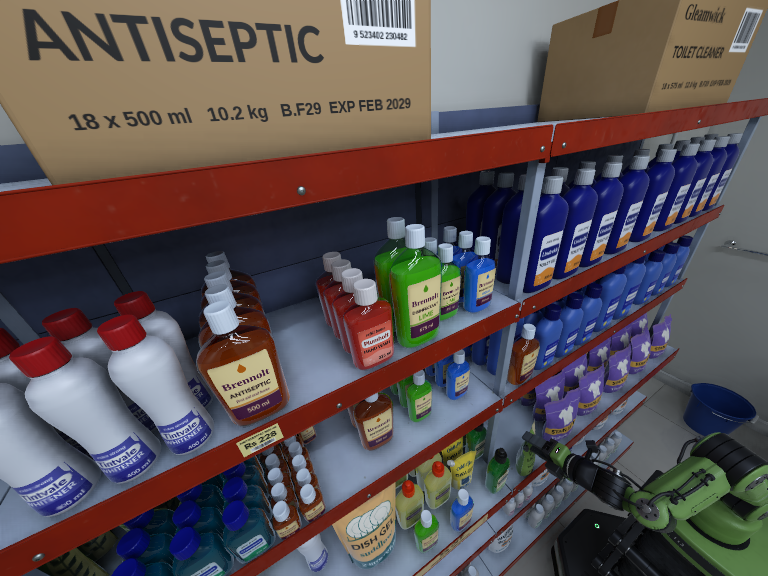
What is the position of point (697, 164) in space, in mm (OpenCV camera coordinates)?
(973, -383, 868)

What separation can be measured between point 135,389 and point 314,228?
46.1 cm

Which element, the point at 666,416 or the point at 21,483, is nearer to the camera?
the point at 21,483

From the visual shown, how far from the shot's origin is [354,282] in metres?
0.484

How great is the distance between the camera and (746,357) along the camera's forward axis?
71.78 inches

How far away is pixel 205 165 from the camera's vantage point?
0.942 ft

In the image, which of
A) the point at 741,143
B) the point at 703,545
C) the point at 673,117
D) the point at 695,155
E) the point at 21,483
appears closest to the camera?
the point at 21,483

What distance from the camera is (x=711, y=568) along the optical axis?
2.490 feet

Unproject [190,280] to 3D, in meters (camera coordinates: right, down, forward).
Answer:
(-0.415, -0.016, 0.599)

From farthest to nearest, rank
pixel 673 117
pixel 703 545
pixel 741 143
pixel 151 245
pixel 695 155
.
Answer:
1. pixel 741 143
2. pixel 695 155
3. pixel 703 545
4. pixel 673 117
5. pixel 151 245

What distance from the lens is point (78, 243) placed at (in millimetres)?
246

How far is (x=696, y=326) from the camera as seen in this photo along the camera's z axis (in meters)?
1.991

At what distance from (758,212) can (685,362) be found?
1.123m

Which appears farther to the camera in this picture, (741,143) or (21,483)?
(741,143)

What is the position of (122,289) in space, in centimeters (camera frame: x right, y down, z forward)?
(-51.3, 0.3, 54.9)

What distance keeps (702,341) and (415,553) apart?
2503 mm

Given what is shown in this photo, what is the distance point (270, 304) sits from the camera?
2.323ft

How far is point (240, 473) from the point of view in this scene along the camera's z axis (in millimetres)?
575

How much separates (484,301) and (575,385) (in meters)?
0.873

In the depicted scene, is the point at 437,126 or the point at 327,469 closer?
the point at 327,469

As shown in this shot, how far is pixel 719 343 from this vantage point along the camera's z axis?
75.38 inches

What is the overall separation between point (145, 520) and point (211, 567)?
0.490 feet

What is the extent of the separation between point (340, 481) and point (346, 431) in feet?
0.416
